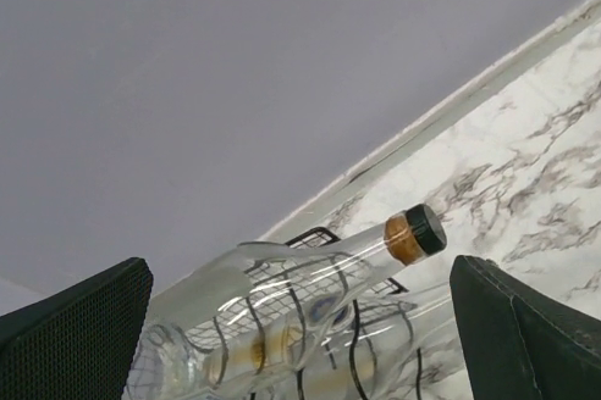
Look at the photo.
<question>If I poke the left side of the wine bottle at <238, 323>, as seen in the image, does it move closer to the black cap at <425, 227>?</question>
<answer>yes</answer>
<question>A hand reaching in from which edge of the photo is more likely to knock the black cap at <425, 227>, left or right?</question>
<answer>right</answer>
<question>After a horizontal flip of this photo, the wine bottle at <238, 323> would be on which side of the gripper: right or left?</question>
<answer>right</answer>
